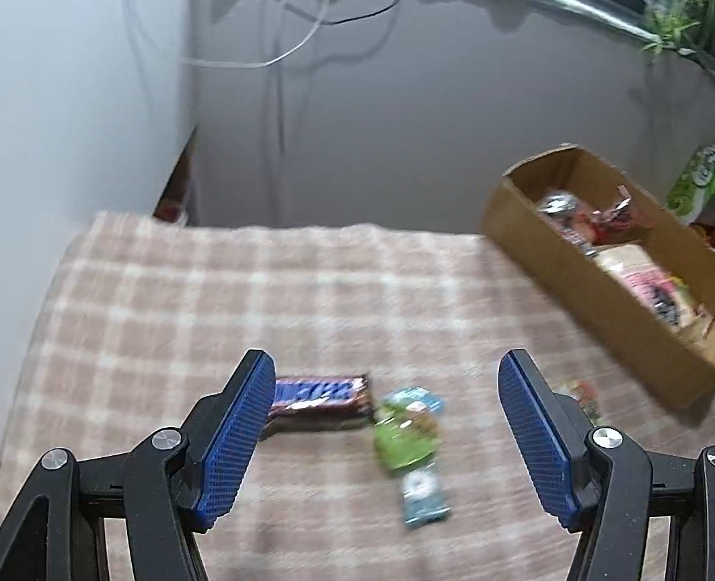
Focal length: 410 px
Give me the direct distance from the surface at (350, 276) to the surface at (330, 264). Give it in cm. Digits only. 1.8
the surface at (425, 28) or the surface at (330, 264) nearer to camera surface at (330, 264)
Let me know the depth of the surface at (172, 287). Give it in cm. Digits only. 27.1
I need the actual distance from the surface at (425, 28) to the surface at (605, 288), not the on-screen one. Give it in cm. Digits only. 48.5
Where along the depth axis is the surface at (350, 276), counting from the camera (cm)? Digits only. 30.0
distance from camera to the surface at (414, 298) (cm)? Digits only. 29.7
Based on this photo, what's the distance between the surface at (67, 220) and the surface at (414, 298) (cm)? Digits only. 28.5
